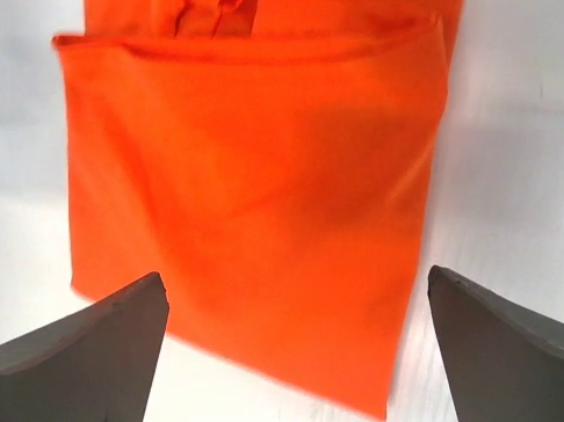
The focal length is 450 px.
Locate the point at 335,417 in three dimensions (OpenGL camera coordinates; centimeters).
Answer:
(3.1, -11.8, -25.4)

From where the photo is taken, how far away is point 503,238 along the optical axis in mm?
197

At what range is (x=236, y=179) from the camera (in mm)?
242

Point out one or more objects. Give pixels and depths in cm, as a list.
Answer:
- orange t-shirt [267,175]: 23.7 cm

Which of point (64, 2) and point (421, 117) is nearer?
point (421, 117)

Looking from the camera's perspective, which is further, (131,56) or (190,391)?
(190,391)

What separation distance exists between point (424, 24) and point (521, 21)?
0.130 feet

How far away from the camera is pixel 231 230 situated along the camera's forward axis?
0.820 ft

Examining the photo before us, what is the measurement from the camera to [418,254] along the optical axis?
0.704 feet

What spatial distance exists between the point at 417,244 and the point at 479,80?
0.078 m

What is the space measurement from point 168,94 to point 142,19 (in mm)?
65

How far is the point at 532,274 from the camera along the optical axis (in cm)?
19.3

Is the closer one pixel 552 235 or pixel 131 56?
pixel 552 235

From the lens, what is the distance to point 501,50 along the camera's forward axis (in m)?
0.191

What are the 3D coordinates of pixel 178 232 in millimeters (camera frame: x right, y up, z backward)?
(-60, -12, -262)

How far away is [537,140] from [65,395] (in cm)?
19.1

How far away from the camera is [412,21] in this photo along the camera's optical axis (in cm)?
19.8

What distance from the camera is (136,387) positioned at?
0.121 meters
